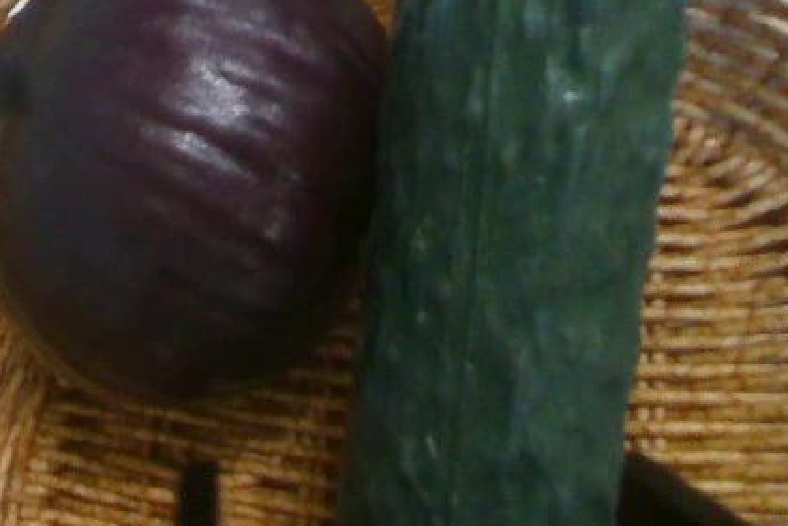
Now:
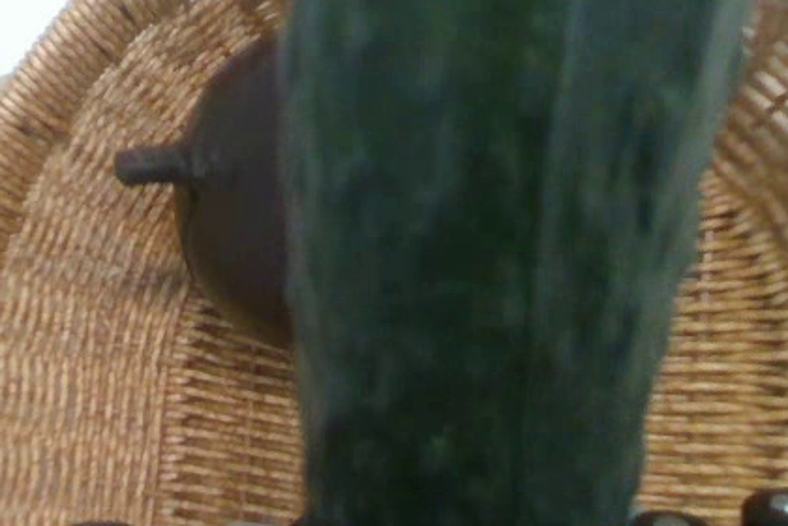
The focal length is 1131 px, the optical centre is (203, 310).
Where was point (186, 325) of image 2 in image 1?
[45, 444]
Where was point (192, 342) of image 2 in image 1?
[54, 469]
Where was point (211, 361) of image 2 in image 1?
[82, 496]
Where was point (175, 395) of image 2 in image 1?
out of view
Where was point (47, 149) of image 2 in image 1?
out of view
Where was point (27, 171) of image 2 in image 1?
out of view
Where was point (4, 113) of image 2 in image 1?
out of view
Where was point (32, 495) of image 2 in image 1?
out of view
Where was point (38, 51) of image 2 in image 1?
out of view
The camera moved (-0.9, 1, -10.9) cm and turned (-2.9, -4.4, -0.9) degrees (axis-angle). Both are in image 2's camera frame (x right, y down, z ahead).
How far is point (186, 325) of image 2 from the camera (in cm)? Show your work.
Match in image 1: (45, 444)
Lens distortion: small
Without the rotation = (45, 444) rotated by (2.9, 4.4, 0.9) degrees = (132, 384)
Parallax in y = 384 - 325 = 59 px
Pixels from centre = 384 - 310 = 74 px
Depth = (focal length · move down - pixels from centre · move ahead) / parallax = (1131 · 1 - 74 · (-10.9)) / 59 = (1131 - (-806.6)) / 59 = 1937.6 / 59 = 32.8 cm
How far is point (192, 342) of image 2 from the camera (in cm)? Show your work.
Match in image 1: (54, 469)
Lens distortion: small
Without the rotation = (54, 469) rotated by (2.9, 4.4, 0.9) degrees = (140, 408)
Parallax in y = 408 - 342 = 66 px
Pixels from centre = 408 - 310 = 98 px
Depth = (focal length · move down - pixels from centre · move ahead) / parallax = (1131 · 1 - 98 · (-10.9)) / 66 = (1131 - (-1068.2)) / 66 = 2199.2 / 66 = 33.3 cm
